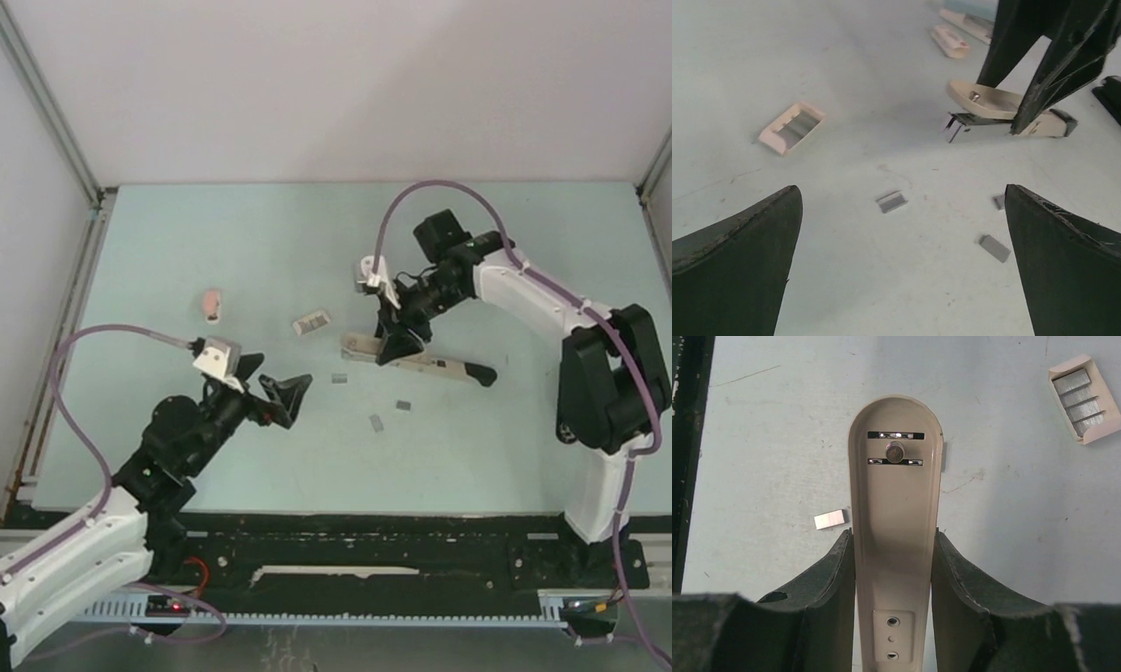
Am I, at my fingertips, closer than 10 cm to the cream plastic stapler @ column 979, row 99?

No

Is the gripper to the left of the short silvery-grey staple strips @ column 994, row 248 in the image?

Yes

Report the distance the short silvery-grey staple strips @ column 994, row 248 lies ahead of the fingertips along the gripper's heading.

5.5 cm

